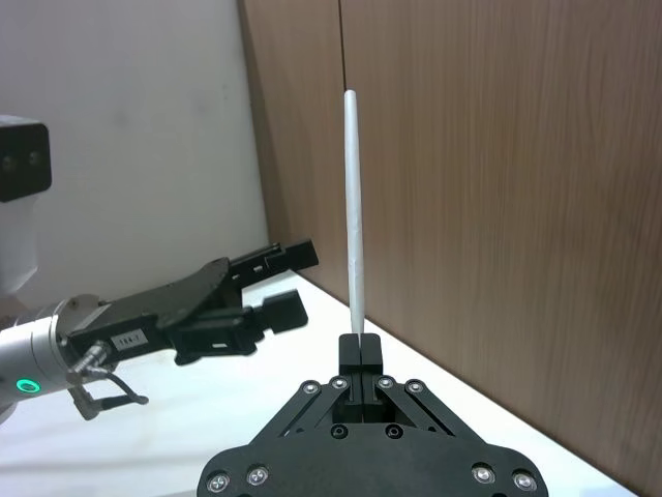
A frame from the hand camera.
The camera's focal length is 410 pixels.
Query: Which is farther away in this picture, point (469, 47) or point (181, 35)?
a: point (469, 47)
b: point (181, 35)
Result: b
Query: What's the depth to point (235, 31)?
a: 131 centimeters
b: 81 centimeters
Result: b
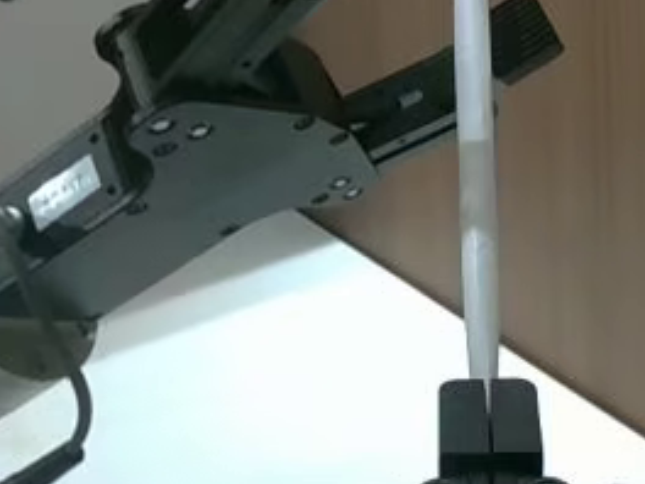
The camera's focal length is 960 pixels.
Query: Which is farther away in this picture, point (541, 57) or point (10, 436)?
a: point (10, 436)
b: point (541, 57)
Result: a
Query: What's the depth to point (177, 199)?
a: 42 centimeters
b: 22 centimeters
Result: b
